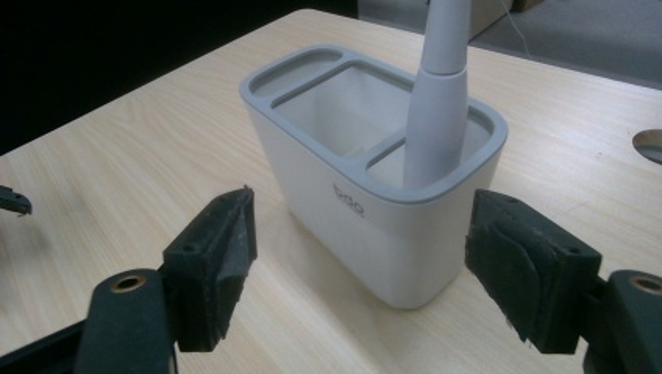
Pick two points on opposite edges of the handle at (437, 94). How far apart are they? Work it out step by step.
Actual span ≈ 1.9 cm
Endpoints: (413, 92), (467, 98)
Apparent span = √((467 − 413)² + (98 − 92)²) = 54 px
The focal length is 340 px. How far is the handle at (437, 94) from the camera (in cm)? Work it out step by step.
Depth = focal length × actual span / apparent span = 340 × 1.9 / 54 = 12.0 cm
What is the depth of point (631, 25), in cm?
159.0
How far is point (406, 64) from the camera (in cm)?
41.5
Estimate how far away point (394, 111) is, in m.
0.21
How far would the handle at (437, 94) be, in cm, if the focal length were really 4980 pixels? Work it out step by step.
Depth = focal length × actual span / apparent span = 4980 × 1.9 / 54 = 175.2 cm
